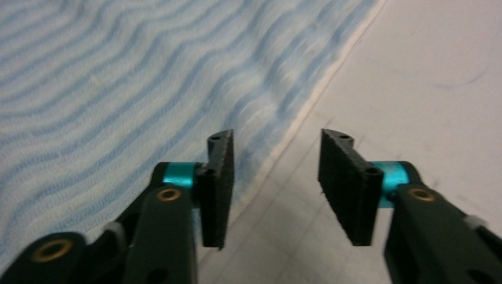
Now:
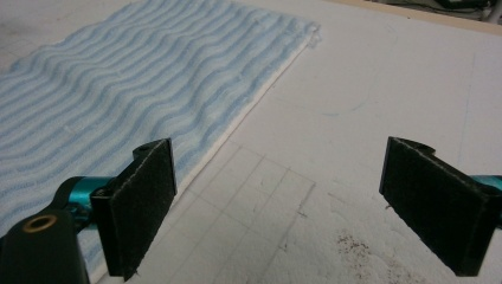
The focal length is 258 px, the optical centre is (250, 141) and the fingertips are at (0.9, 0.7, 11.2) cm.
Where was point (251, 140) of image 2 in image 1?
[342, 113]
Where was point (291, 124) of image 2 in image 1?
[393, 95]
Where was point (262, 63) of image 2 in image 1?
[345, 7]
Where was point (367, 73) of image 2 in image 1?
[483, 33]
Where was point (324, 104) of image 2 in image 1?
[432, 71]
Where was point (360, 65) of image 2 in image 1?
[471, 21]
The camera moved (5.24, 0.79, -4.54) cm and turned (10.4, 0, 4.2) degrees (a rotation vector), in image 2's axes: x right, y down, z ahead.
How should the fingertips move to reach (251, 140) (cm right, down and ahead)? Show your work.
Match in image 1: (342, 113)
Lens distortion: small
Corrected for the turn = (342, 113) rotated by (-10.4, 0, -4.2) degrees = (341, 153)
Shift in x = 341 − 251 = 90 px
Pixels from centre = 341 − 250 = 91 px
Depth = (focal length × move right − pixels from centre × move ahead) ÷ shift = (258 × 5.24 − 91 × (-4.54)) ÷ 90 = (1351.92 − (-413.14)) ÷ 90 = 1765.06 ÷ 90 = 19.6 cm
Right of the camera = (x − centre x) × depth ÷ focal length = (251 − 250) × 19.6 ÷ 258 = 0.1 cm
Down from the camera = (y − centre y) × depth ÷ focal length = (140 − 141) × 19.6 ÷ 258 = -0.1 cm
From the fingertips = (right, down, depth) − fingertips = (0.1, -0.1, 19.6) − (0.9, 0.7, 11.2) = (-0.8, -0.8, 8.4) cm
If I closed now, would that point be between the fingertips? no
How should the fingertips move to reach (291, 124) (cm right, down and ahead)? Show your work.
Match in image 1: (393, 95)
Lens distortion: small
Corrected for the turn = (393, 95) rotated by (-10.4, 0, -4.2) degrees = (388, 132)
Shift in x = 388 − 291 = 97 px
Pixels from centre = 388 − 250 = 138 px
Depth = (focal length × move right − pixels from centre × move ahead) ÷ shift = (258 × 5.24 − 138 × (-4.54)) ÷ 97 = (1351.92 − (-626.52)) ÷ 97 = 1978.44 ÷ 97 = 20.4 cm
Right of the camera = (x − centre x) × depth ÷ focal length = (291 − 250) × 20.4 ÷ 258 = 3.2 cm
Down from the camera = (y − centre y) × depth ÷ focal length = (124 − 141) × 20.4 ÷ 258 = -1.3 cm
From the fingertips = (right, down, depth) − fingertips = (3.2, -1.3, 20.4) − (0.9, 0.7, 11.2) = (2.3, -2.0, 9.2) cm
If I closed now, would that point be between the fingertips? no
